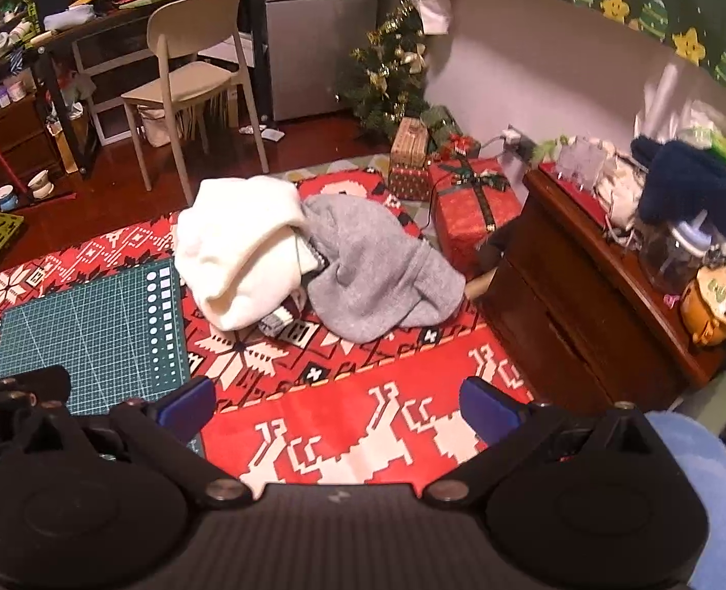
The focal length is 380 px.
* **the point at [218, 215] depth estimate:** 36.0cm
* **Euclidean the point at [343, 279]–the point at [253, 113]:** 110.4cm
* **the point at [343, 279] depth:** 38.1cm
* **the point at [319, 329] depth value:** 39.8cm
